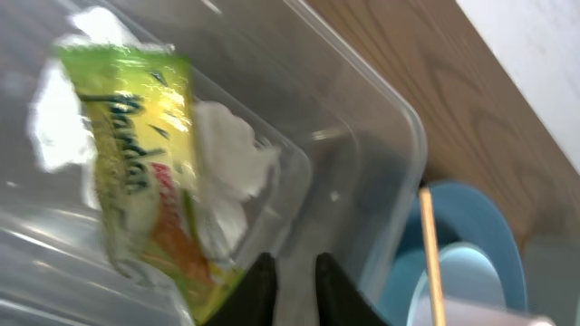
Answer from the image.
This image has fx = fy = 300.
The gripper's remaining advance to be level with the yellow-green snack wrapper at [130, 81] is 4.4cm.
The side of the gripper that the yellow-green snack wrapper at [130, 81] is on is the left.
